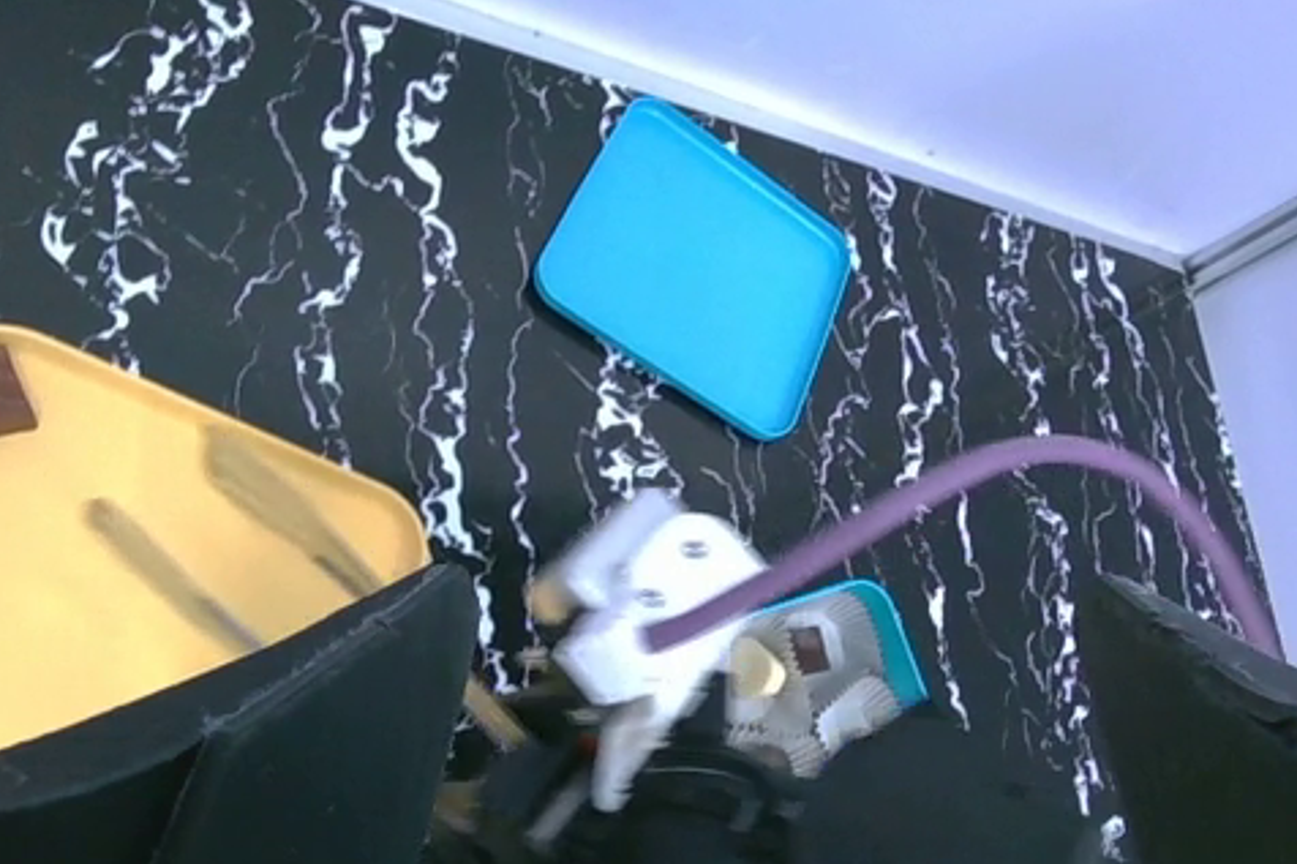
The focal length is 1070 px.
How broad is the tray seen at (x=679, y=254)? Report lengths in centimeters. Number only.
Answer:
18.8
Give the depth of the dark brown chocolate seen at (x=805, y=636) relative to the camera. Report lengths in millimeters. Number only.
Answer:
604
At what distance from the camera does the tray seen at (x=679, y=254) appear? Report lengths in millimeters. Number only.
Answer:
676
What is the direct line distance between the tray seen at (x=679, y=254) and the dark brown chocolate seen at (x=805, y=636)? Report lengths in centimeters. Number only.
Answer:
25.4
